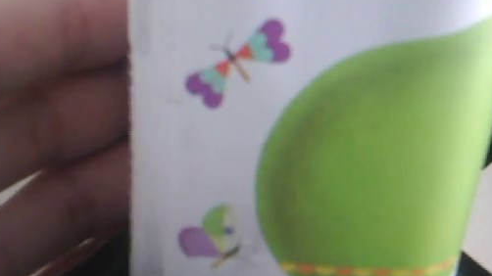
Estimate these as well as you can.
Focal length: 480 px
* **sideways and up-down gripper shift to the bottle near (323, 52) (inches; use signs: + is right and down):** 0.2, -2.2
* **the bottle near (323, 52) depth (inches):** 2.7
